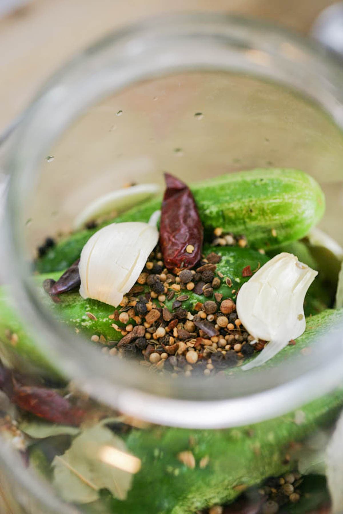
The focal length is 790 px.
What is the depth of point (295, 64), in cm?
24.7
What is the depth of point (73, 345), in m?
0.211
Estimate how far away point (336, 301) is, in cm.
26.9
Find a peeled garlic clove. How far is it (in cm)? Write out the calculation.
Position in the image: (274, 303)
Endpoints: (254, 367), (290, 254)
Span in pixels = sqrt((290 - 254)**2 + (367 - 254)**2) = 119 px
Actual span ~ 3.6 cm
Distance from the camera = focal length * actual span / span in pixels = 790 * 3.6 / 119 = 23.9 cm
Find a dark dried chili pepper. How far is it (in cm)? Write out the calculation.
Position in the image: (180, 226)
Endpoints: (176, 177), (183, 267)
Span in pixels = sqrt((183 - 176)**2 + (267 - 177)**2) = 90 px
Actual span ~ 3.0 cm
Distance from the camera = focal length * actual span / span in pixels = 790 * 3.0 / 90 = 26.3 cm
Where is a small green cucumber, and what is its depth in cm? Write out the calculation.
Position in the image: (229, 210)
Endpoints: (38, 259), (322, 193)
Span in pixels = sqrt((322 - 38)**2 + (259 - 193)**2) = 292 px
Actual span ~ 10.1 cm
Distance from the camera = focal length * actual span / span in pixels = 790 * 10.1 / 292 = 27.3 cm
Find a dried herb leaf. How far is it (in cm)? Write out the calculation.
Position in the image: (90, 467)
Endpoints: (65, 499), (116, 436)
Span in pixels = sqrt((116 - 65)**2 + (499 - 436)**2) = 81 px
Actual span ~ 2.3 cm
Distance from the camera = focal length * actual span / span in pixels = 790 * 2.3 / 81 = 22.4 cm
